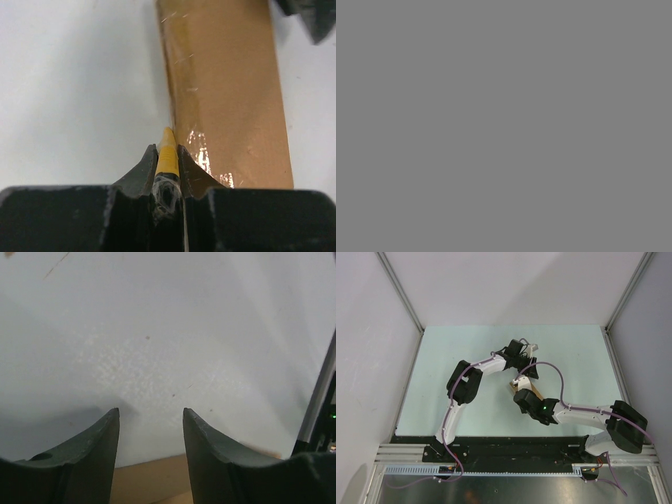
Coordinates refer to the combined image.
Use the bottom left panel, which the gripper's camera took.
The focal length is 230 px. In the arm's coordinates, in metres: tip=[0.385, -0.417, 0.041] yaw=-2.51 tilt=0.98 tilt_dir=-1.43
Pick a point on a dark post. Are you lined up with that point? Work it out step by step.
Dark post: at (316, 415)
Going straight down, the gripper lands at: (133, 406)
Offset right in the picture ~ 0.369 m
Offset up in the picture ~ -0.052 m
Picture right, in the arm's axes = (cos(yaw), sin(yaw)) = (cos(-2.51), sin(-2.51)) = (-0.807, -0.590)
Picture up, in the arm's axes = (-sin(yaw), cos(yaw)) = (0.590, -0.807)
Move = offset right * picture right + offset up * picture up = 0.369 * (-0.807, -0.590) + (-0.052) * (0.590, -0.807) = (-0.328, -0.176) m
Goal = tip + move = (0.385, -0.417) + (-0.328, -0.176) = (0.057, -0.593) m
Distance to move = sqrt((-0.328)**2 + (-0.176)**2) = 0.372 m
Lined up (within 0.02 m)? 0.372 >= 0.02, so no
